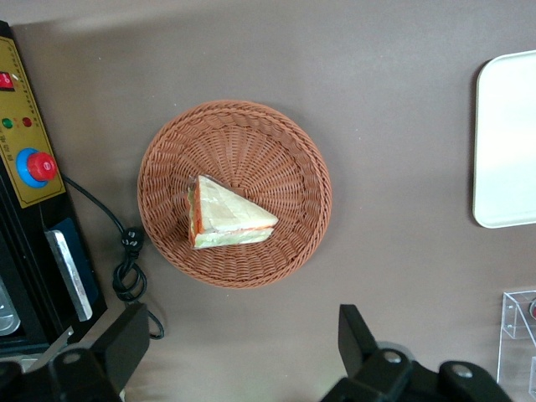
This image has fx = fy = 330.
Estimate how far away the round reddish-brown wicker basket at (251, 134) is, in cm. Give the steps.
Actual size ~ 29.1 cm
Edge pixels: (137, 194), (331, 194)
Size in pixels = 331 - 137 = 194 px
Distance from the camera = focal length * actual size / size in pixels = 330 * 29.1 / 194 = 49.5 cm
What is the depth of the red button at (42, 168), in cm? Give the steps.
Actual size ~ 3.9 cm
Edge pixels: (38, 153), (46, 181)
Size in pixels = sqrt((46 - 38)**2 + (181 - 153)**2) = 29 px
Distance from the camera = focal length * actual size / size in pixels = 330 * 3.9 / 29 = 44.4 cm
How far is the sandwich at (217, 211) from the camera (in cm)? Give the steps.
Actual size ~ 11.9 cm
Edge pixels: (189, 212), (266, 210)
Size in pixels = sqrt((266 - 189)**2 + (212 - 210)**2) = 77 px
Distance from the camera = focal length * actual size / size in pixels = 330 * 11.9 / 77 = 51.0 cm
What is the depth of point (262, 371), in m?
0.644
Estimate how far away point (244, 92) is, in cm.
49.4
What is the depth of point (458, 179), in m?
0.521
